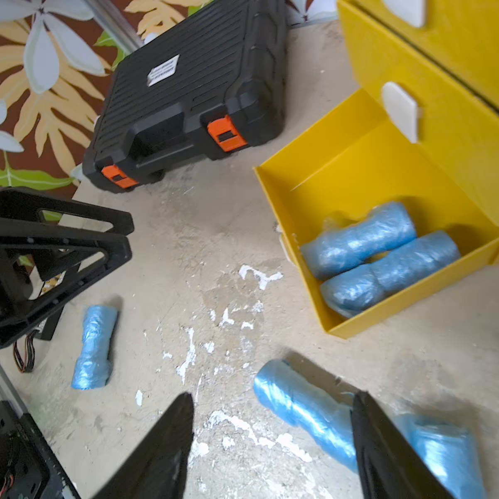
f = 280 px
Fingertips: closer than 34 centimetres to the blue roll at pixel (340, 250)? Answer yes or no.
yes

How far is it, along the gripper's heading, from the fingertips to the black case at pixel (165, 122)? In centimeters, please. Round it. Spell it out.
forty centimetres

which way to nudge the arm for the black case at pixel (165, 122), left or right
left

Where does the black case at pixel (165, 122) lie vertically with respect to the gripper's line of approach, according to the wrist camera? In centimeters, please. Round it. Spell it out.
six centimetres up

